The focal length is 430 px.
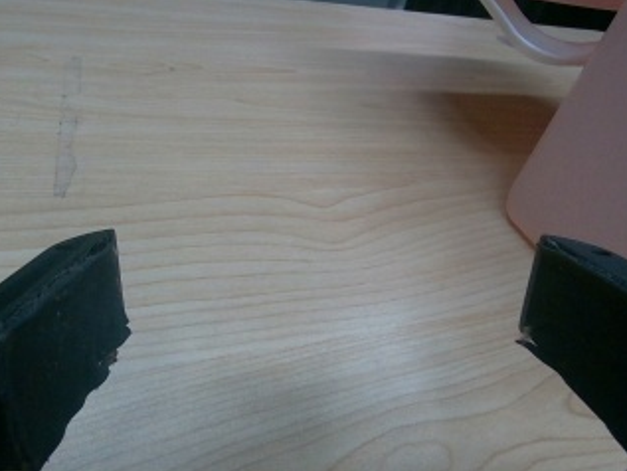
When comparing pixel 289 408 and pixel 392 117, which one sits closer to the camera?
pixel 289 408

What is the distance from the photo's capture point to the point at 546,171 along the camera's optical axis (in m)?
0.22

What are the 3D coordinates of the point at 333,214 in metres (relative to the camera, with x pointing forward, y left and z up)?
(0.218, -0.009, 0.010)

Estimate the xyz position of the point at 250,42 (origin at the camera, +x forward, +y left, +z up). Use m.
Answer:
(0.357, 0.054, 0.162)

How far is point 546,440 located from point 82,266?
0.16 meters

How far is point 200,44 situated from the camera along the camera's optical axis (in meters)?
0.34

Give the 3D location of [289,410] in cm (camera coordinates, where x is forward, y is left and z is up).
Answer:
(14.1, 0.8, -5.8)

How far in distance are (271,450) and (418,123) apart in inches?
9.70

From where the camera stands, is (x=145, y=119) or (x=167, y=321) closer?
(x=167, y=321)

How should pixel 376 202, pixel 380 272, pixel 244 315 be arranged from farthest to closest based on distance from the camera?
pixel 376 202, pixel 380 272, pixel 244 315

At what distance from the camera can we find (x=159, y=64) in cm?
29.7

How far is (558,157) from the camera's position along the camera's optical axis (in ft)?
0.72

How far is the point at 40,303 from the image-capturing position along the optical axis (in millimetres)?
61

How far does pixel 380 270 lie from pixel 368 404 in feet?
0.21

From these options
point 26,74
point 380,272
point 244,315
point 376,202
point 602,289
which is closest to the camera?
point 602,289

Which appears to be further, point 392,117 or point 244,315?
point 392,117

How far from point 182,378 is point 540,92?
0.41 meters

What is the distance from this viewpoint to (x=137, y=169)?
0.692ft

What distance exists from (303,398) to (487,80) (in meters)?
0.36

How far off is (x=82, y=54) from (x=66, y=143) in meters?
0.11

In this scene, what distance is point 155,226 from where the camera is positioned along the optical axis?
0.610 ft

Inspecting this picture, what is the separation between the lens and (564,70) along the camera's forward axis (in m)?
0.47

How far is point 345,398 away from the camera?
14.8cm
